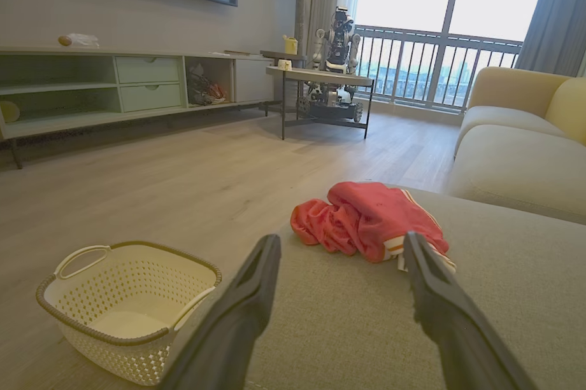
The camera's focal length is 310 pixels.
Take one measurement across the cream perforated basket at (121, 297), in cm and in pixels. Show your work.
Actual span ≈ 25.2 cm
Edges: (85, 355), (154, 244)
Span in pixels = sqrt((154 - 85)^2 + (355 - 244)^2) = 131 px
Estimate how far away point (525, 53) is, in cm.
324.7
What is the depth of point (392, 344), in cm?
26.7
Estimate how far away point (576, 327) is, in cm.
28.7
